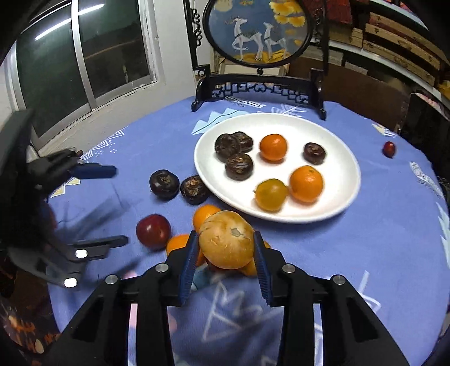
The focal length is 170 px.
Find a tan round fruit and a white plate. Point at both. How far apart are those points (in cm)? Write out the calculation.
Tan round fruit: at (226, 243), depth: about 10.7 cm
White plate: at (337, 203), depth: about 18.0 cm
Difference in the image plane: about 13.7 cm
Depth difference = 18.0 - 10.7 = 7.3 cm
Total distance = sqrt(difference in the image plane^2 + depth difference^2) = sqrt(13.7^2 + 7.3^2) = 15.5 cm
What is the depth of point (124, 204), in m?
0.23
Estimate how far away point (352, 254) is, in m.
0.15
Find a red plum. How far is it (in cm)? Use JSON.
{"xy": [153, 230], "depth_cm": 17.0}
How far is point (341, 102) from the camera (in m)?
0.82
